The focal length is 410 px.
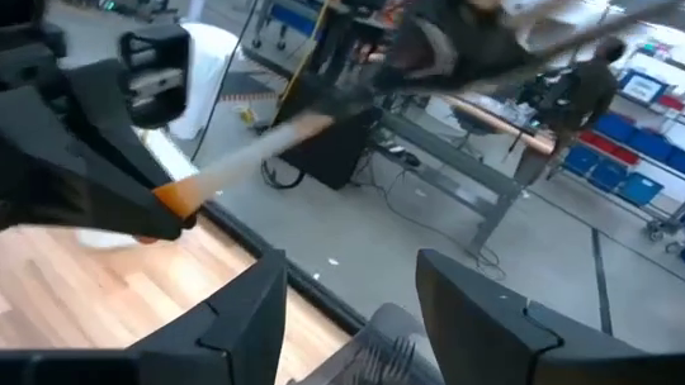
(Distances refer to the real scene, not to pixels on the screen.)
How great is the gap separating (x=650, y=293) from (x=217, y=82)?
363.5 centimetres

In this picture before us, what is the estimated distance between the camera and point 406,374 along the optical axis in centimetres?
44.5

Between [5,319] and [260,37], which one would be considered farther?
[260,37]

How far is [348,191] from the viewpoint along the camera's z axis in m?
2.716

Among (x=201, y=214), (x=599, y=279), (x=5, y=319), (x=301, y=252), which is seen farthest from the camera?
(x=599, y=279)

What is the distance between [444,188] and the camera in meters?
2.838

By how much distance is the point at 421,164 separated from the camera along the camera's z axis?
292.7 centimetres

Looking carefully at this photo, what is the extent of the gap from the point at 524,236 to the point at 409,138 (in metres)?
1.353

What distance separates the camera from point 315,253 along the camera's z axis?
2020 mm

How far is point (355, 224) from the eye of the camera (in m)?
2.405

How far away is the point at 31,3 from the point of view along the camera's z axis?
160 millimetres

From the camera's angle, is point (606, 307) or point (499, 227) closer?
point (606, 307)

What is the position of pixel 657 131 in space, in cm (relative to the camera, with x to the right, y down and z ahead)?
(327.8, -64.0, 444.1)

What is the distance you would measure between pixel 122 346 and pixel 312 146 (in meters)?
2.182

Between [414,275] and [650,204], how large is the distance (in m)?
3.848

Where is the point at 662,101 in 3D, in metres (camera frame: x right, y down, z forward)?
(3.269, -0.927, 4.363)

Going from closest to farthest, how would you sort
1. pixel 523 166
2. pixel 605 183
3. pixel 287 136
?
pixel 287 136 < pixel 523 166 < pixel 605 183

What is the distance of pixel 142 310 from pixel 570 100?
2.796 meters

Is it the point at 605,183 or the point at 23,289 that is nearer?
the point at 23,289

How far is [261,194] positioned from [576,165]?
3954mm

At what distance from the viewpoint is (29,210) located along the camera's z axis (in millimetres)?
161

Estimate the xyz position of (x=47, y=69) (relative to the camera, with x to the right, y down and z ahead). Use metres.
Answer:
(-0.125, -0.052, 0.166)

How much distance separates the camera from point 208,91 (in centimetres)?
222.9
